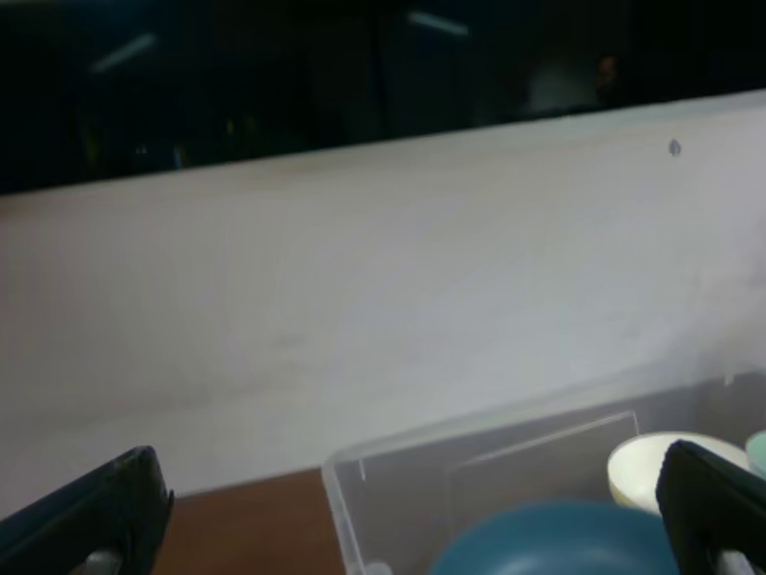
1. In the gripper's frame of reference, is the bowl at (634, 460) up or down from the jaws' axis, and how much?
The TCP, moving up or down in gripper coordinates to center on the bowl at (634, 460), needs to go 10.6 inches down.
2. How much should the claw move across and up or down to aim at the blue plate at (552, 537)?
The move is 4.1 inches right and 10.8 inches down.
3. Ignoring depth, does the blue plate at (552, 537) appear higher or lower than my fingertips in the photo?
In the photo, the blue plate at (552, 537) appears lower than the fingertips.
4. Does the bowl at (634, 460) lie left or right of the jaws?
Should be right.
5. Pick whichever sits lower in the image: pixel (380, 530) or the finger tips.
In the image, pixel (380, 530) appears lower than the finger tips.
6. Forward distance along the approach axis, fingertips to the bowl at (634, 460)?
Roughly 10.9 inches.
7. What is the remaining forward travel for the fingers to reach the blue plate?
Around 8.0 inches forward.
